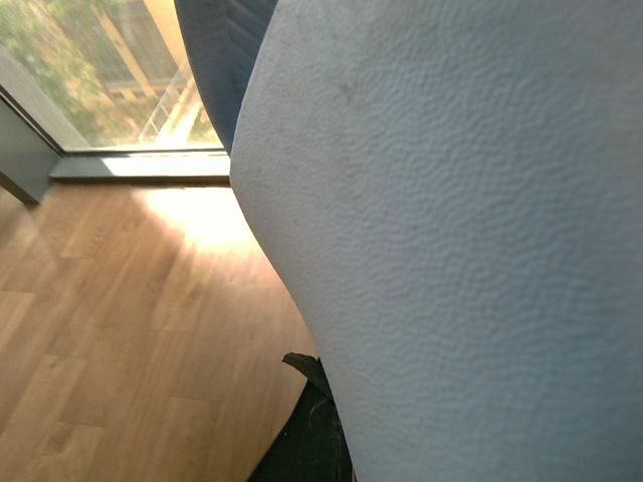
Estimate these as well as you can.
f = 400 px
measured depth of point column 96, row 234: 111 cm
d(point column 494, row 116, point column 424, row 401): 6 cm
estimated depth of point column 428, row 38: 9 cm
